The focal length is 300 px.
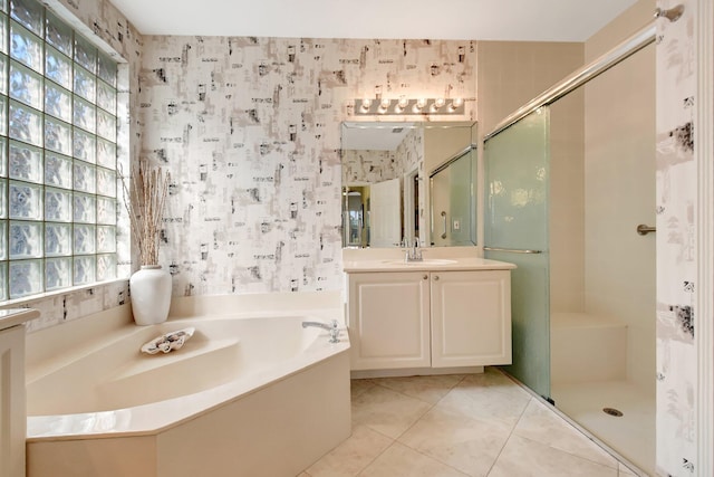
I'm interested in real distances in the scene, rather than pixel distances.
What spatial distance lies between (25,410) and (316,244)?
1553 millimetres

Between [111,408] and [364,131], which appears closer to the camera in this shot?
[111,408]

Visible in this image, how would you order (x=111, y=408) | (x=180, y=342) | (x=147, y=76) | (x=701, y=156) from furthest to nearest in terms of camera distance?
(x=147, y=76) > (x=180, y=342) > (x=111, y=408) > (x=701, y=156)

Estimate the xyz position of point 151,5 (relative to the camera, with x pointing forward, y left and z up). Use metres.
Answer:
(1.82, 1.26, 1.43)

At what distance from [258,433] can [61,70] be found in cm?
203

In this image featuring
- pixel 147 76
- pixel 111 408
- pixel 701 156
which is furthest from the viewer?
pixel 147 76

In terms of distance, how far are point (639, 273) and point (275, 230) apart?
241 centimetres

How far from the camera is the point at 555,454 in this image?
51.7 inches

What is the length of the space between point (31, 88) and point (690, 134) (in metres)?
2.57

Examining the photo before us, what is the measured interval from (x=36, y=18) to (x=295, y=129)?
134 cm

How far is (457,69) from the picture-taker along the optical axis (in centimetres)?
225

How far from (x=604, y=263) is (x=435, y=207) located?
4.07ft

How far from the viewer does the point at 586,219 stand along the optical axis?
7.38 feet

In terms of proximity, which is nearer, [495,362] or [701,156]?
[701,156]

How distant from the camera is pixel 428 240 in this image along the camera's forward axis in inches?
88.9

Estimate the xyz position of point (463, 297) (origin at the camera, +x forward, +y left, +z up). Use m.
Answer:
(1.83, -0.66, -0.36)

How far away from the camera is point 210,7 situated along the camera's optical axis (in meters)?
1.84

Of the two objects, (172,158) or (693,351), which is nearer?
(693,351)

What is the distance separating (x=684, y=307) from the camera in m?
0.90

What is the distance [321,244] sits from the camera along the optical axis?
7.20 feet

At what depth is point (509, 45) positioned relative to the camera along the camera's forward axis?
2.24 metres

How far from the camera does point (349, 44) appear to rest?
2174mm

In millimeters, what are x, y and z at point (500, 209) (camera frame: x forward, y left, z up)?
(2096, -1013, 205)
